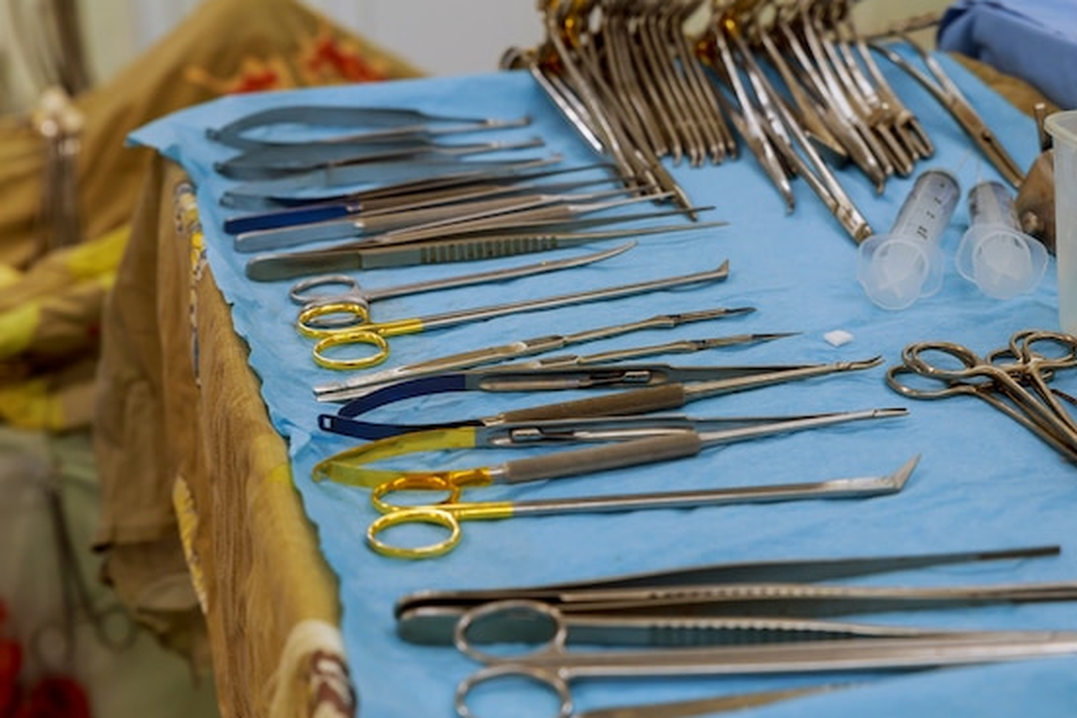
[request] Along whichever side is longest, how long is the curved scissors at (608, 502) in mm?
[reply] 181 mm
